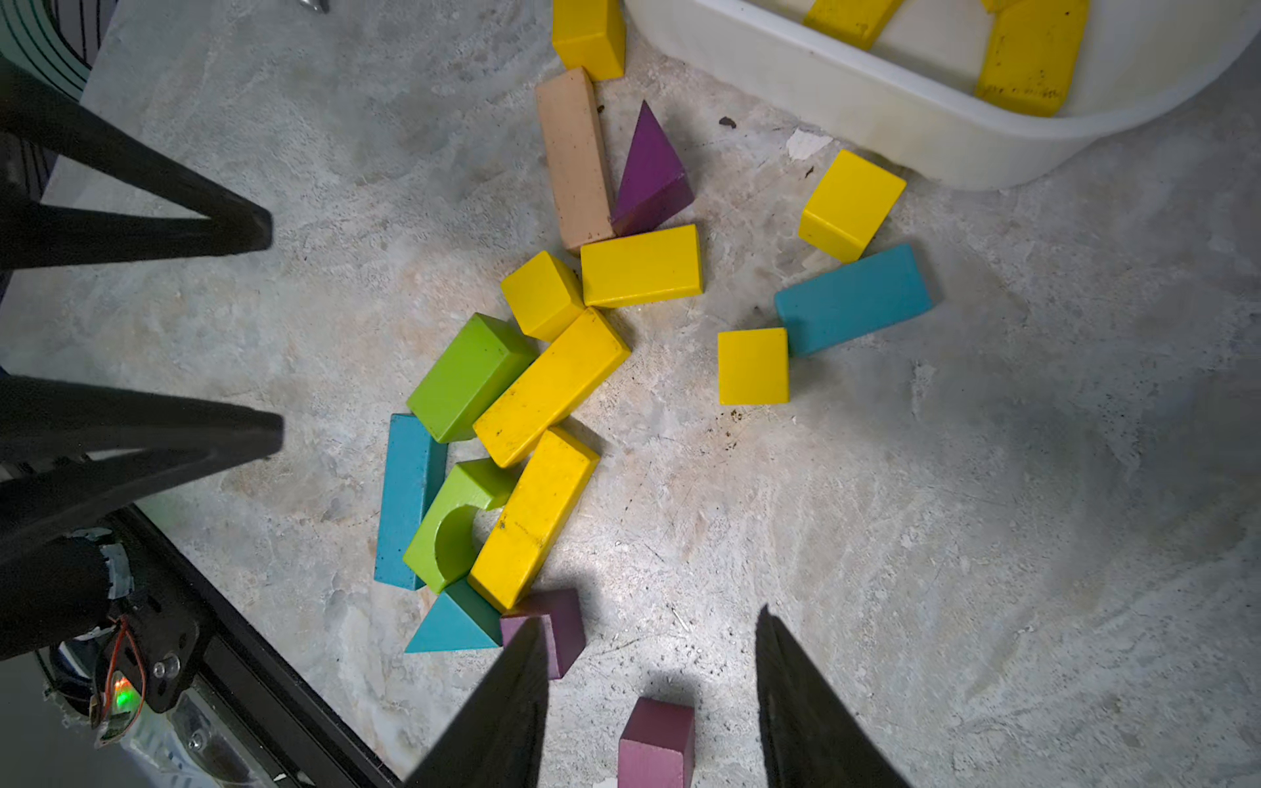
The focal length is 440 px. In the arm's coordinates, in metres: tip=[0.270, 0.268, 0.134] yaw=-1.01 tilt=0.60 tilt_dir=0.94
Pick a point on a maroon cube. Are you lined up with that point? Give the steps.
Maroon cube: at (655, 739)
Going straight down, the gripper lands at: (708, 521)
Gap right in the picture: about -0.021 m
Gap up in the picture: about -0.087 m
Picture right, in the arm's axes = (cos(yaw), sin(yaw)) = (cos(-1.01), sin(-1.01)) = (0.532, -0.847)
Picture up, in the arm's axes = (-sin(yaw), cos(yaw)) = (0.847, 0.532)
Move = gap right * picture right + gap up * picture up = -0.021 * (0.532, -0.847) + (-0.087) * (0.847, 0.532) = (-0.085, -0.028) m
Target = tip + move = (0.270, 0.268) + (-0.085, -0.028) = (0.185, 0.240) m
Length of the move = sqrt((-0.085)^2 + (-0.028)^2) = 0.089 m
Lined up (within 0.02 m)? 0.089 >= 0.02, so no
